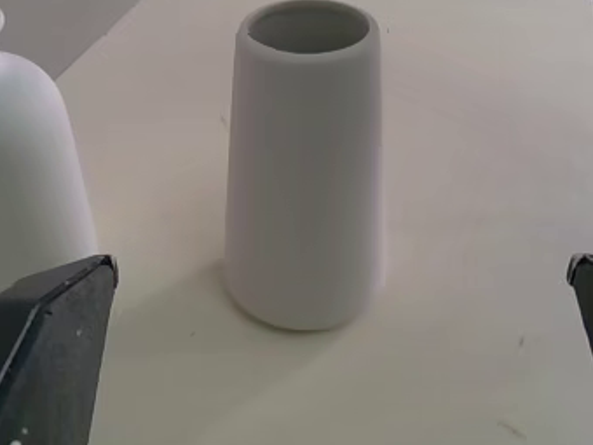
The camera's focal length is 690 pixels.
Seen from the camera, point (363, 175) lies at a depth of 283 mm.
The extra depth of point (381, 201) over point (252, 79) is 52 mm.
From the viewpoint of this photo, point (245, 145) is 274 mm away.
